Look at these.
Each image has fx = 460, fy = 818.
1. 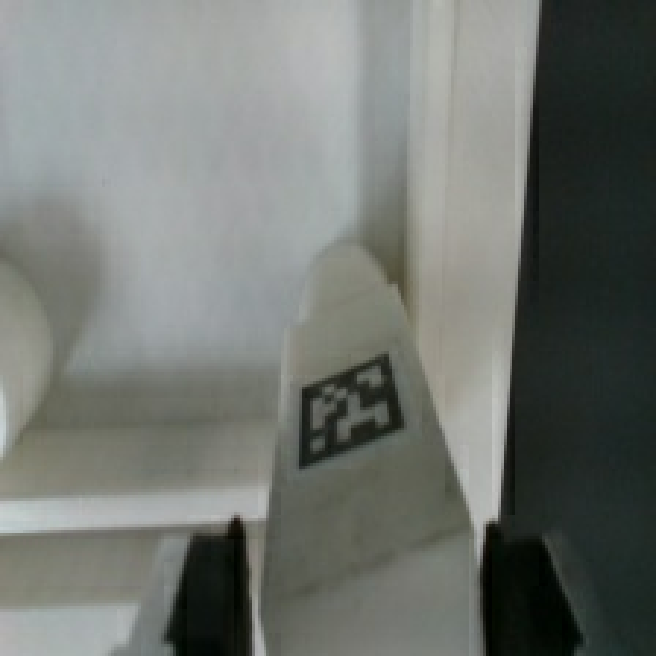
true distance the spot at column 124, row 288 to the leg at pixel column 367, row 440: 10 centimeters
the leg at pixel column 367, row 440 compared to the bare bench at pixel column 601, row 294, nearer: the leg
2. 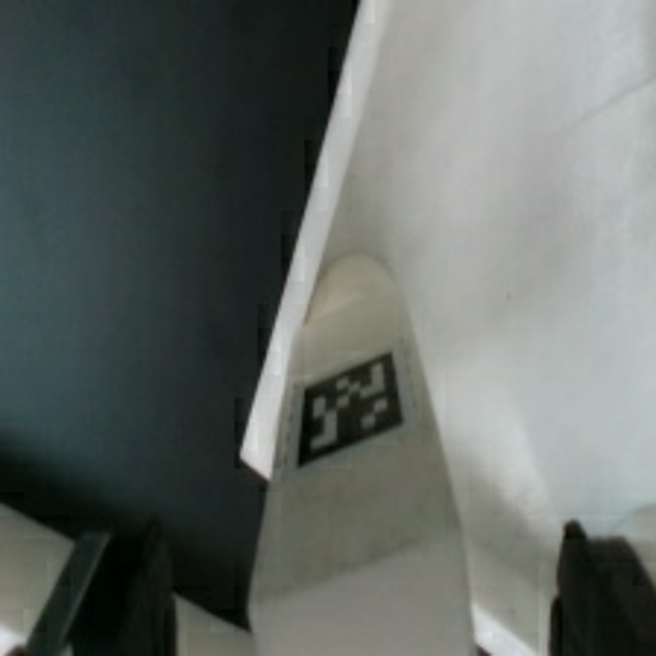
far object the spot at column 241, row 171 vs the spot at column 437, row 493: the spot at column 241, row 171
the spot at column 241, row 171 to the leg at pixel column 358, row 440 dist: 8 centimeters
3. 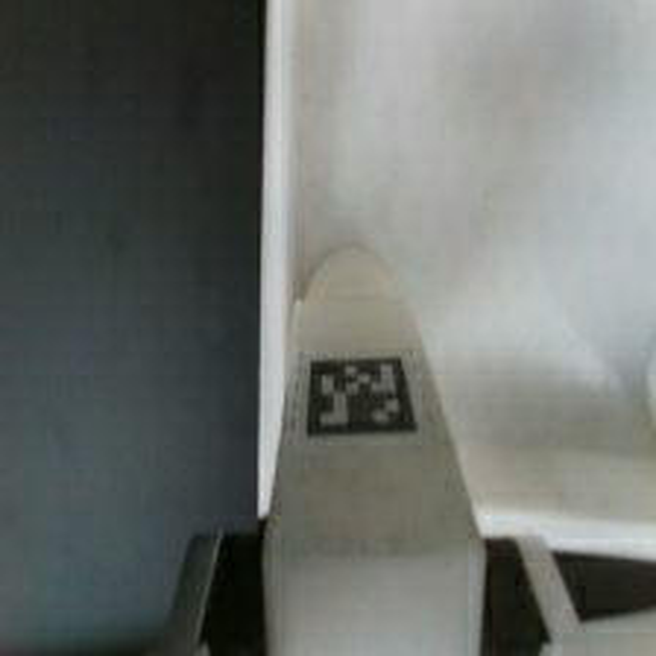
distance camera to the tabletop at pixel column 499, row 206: 15 centimeters
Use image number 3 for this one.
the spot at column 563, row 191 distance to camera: 15 centimeters
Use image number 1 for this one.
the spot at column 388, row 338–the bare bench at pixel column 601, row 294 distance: 10 centimeters
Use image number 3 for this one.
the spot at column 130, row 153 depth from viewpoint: 15 centimeters
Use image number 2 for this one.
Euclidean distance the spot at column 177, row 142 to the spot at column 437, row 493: 11 centimeters
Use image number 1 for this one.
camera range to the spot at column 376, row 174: 15 centimeters
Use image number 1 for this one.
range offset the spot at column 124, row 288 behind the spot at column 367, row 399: 6 centimeters
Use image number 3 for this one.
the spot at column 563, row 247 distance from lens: 15 centimeters
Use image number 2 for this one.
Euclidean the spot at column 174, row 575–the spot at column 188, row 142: 9 centimeters
